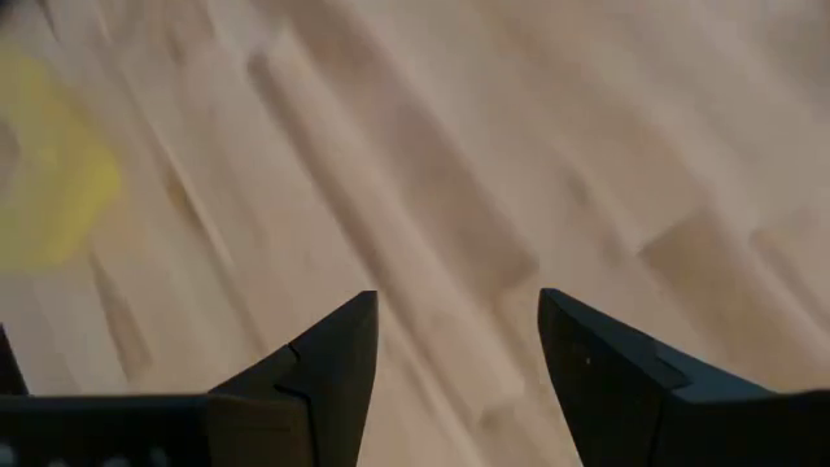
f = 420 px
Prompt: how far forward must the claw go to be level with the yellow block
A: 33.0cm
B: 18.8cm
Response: B

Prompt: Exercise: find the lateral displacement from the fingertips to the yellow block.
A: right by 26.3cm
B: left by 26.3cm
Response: B

